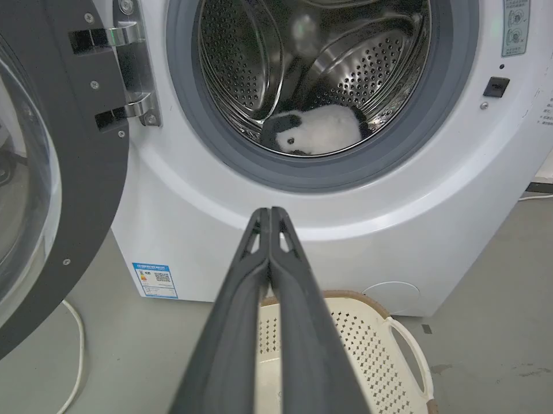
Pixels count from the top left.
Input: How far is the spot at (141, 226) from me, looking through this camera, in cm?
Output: 45.6
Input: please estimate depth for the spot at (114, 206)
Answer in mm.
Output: 338
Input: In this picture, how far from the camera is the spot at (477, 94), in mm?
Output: 317
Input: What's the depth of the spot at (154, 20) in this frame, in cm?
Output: 28.8
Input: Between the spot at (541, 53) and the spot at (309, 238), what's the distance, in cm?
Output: 35.9
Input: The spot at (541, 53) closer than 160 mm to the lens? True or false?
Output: false
